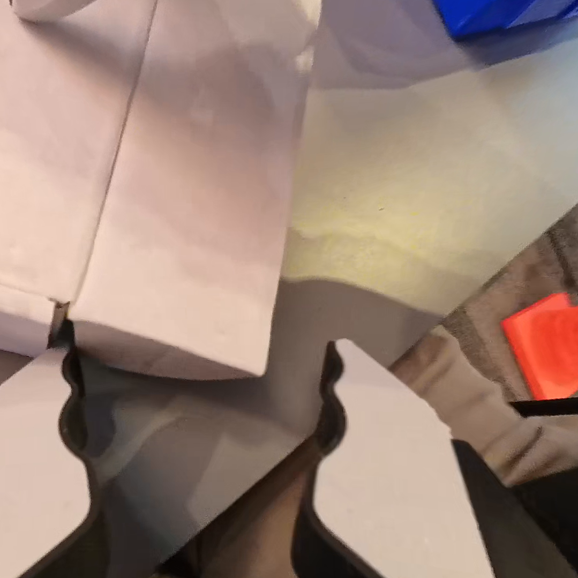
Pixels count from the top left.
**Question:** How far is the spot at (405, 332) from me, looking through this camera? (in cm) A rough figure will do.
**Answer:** The depth is 22 cm.

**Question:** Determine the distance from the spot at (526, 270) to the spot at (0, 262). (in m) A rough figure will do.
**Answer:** About 1.72 m.

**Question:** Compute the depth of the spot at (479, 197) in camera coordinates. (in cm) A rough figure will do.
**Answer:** About 28 cm.

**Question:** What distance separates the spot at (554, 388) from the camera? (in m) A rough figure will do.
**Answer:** About 1.44 m.

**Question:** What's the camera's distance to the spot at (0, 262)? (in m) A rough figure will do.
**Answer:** About 0.09 m from the camera.

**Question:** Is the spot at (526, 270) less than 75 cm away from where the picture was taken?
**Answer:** nope

